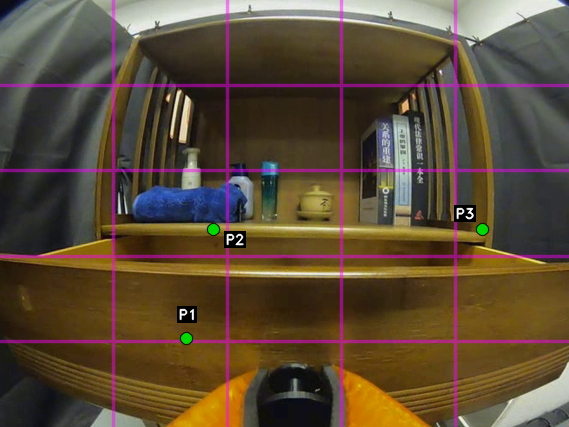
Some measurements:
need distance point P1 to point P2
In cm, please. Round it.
22 cm
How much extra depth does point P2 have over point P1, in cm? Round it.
21 cm
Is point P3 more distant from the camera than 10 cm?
yes
